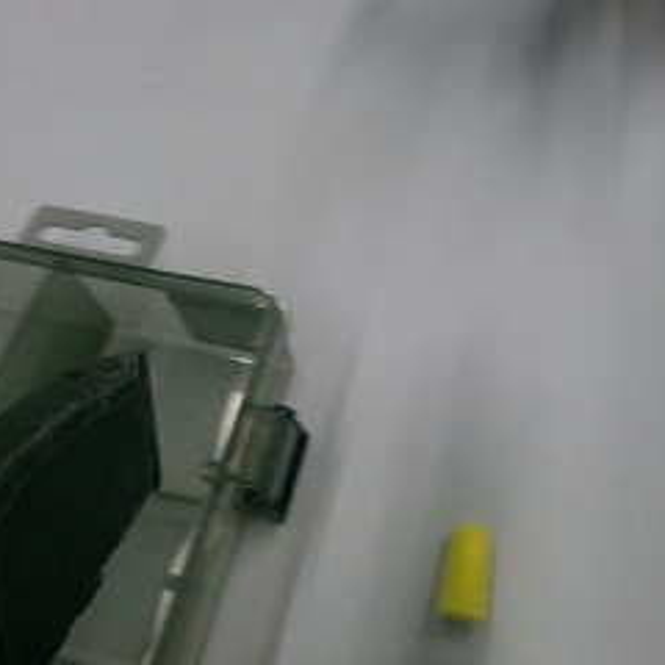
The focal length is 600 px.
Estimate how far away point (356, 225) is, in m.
0.226
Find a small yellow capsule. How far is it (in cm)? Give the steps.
Location: (466, 574)
Endpoints: (461, 621), (469, 525)
Apparent span = sqrt((469 - 461)**2 + (621 - 525)**2) = 96 px
Actual span ~ 2.4 cm
Depth = focal length * actual span / apparent span = 600 * 2.4 / 96 = 15.0 cm
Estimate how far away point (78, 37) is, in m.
0.279
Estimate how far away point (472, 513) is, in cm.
17.7
